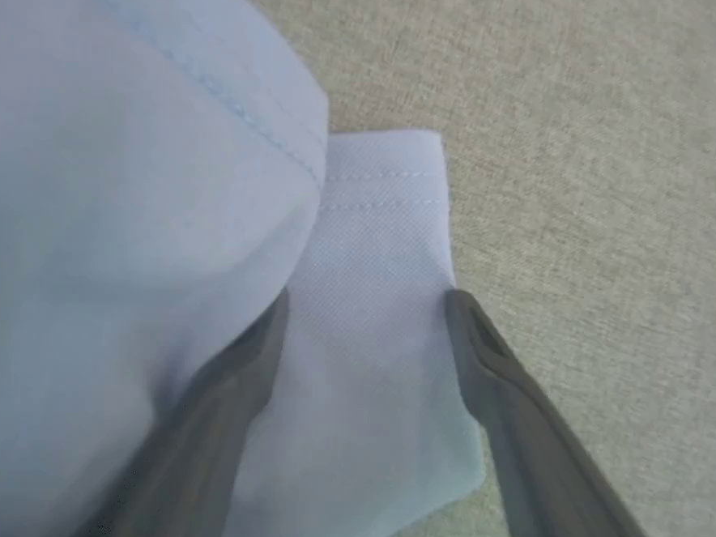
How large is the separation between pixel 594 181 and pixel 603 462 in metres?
0.078

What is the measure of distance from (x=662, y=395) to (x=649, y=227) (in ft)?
0.158

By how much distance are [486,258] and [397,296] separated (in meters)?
0.026

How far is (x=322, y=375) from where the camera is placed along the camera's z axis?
0.100m

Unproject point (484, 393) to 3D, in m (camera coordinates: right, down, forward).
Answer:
(0.026, 0.025, 0.082)

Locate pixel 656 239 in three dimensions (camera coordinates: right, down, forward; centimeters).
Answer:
(8.7, -0.8, 11.5)

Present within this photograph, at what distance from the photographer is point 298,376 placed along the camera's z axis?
10.0 centimetres

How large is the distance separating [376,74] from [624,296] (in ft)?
0.303

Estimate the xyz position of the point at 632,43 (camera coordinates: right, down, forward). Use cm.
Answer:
(8.3, -6.8, 11.8)

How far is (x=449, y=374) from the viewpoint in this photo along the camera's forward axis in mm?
104

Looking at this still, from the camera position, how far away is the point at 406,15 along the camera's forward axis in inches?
4.21

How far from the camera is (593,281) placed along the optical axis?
11.2 cm

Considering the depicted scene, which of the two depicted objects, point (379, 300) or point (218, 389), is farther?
point (379, 300)

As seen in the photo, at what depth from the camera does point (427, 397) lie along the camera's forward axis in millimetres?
102

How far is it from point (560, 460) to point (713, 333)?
9.2 centimetres

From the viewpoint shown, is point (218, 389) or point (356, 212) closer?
point (218, 389)

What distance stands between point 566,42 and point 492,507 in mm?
131

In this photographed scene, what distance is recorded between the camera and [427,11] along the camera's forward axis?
10.8 cm

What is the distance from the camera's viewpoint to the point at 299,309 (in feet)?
0.336

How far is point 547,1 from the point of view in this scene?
114mm
